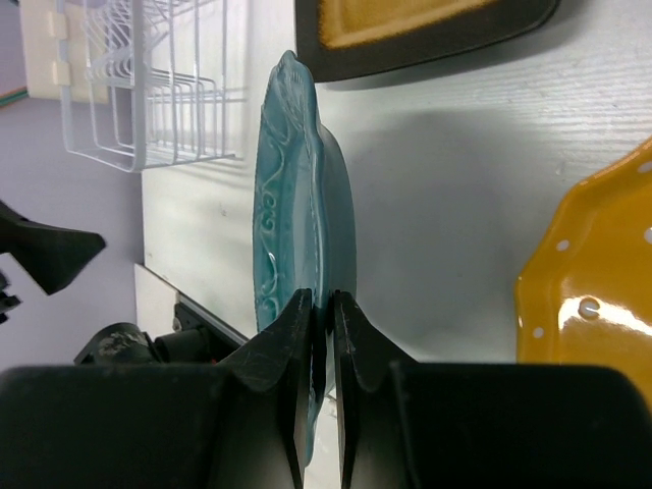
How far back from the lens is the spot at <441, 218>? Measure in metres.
0.261 m.

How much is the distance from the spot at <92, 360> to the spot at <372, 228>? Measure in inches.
14.1 in.

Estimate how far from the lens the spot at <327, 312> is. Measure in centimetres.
13.1 cm.

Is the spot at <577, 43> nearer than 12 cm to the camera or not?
No.

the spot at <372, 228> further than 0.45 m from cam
No.

